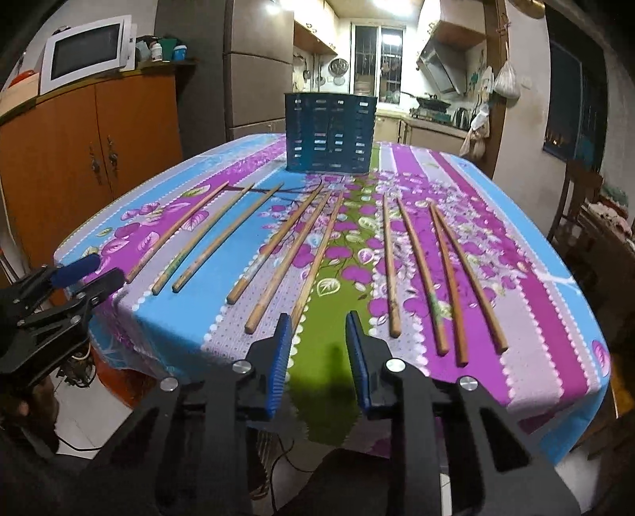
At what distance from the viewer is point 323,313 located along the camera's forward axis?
16.4 centimetres

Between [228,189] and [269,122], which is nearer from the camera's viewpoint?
[228,189]

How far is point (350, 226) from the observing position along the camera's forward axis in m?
0.26

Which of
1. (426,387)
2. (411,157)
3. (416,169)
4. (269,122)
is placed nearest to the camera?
(426,387)

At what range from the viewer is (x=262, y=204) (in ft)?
0.97

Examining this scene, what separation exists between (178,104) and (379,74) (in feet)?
10.45

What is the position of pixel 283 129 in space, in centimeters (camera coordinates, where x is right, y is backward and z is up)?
(-20.5, -123.6, 76.1)

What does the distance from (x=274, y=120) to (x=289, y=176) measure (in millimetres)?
986

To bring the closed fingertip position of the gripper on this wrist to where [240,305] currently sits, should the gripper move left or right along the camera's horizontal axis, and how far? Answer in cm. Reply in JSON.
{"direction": "left", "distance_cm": 5.8}

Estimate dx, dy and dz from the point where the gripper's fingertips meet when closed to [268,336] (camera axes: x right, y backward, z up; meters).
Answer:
(-0.033, -0.017, -0.010)

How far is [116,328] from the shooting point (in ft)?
0.56

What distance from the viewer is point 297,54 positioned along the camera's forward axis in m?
2.18

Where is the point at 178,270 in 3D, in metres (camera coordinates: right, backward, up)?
(-0.127, -0.193, -0.007)

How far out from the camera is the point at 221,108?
33.00 inches

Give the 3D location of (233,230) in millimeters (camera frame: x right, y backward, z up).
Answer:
(-90, -244, 34)

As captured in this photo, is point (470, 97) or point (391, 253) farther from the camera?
point (470, 97)

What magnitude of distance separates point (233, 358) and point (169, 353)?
6.5 cm

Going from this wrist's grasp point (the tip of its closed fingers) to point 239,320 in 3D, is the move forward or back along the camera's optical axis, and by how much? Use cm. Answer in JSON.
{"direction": "forward", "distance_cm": 2.6}

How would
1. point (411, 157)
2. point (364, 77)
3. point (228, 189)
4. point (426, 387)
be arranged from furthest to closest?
point (364, 77) → point (411, 157) → point (228, 189) → point (426, 387)

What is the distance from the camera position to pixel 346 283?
18.6 cm

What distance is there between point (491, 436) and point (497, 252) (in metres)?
0.25

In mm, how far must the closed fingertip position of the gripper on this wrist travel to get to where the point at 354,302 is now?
49

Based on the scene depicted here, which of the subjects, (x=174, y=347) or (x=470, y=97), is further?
(x=470, y=97)

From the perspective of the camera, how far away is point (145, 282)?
0.18 meters

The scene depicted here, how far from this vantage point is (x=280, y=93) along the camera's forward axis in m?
1.09

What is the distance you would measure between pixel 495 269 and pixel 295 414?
0.746ft

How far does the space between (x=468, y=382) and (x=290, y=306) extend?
0.414ft
